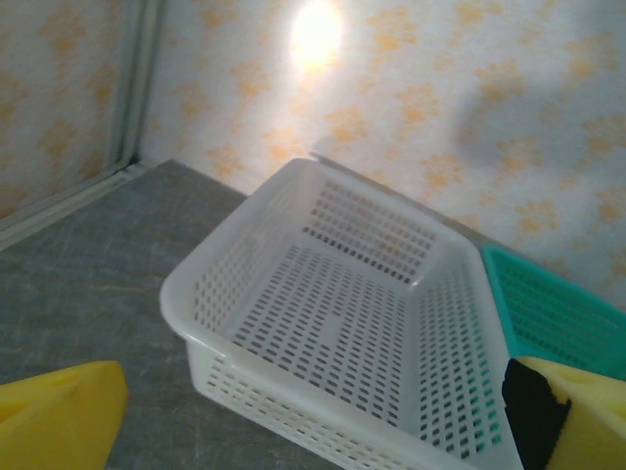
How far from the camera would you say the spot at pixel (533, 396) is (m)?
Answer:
roughly 0.082 m
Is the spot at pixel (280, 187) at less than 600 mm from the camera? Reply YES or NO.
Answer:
YES
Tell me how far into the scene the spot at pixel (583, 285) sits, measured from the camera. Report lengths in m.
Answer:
roughly 0.546 m
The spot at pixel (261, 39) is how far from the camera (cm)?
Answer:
roughly 48.9 cm
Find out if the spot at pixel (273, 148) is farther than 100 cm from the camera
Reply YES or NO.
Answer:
NO
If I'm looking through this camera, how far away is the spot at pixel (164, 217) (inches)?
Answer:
roughly 18.4 in
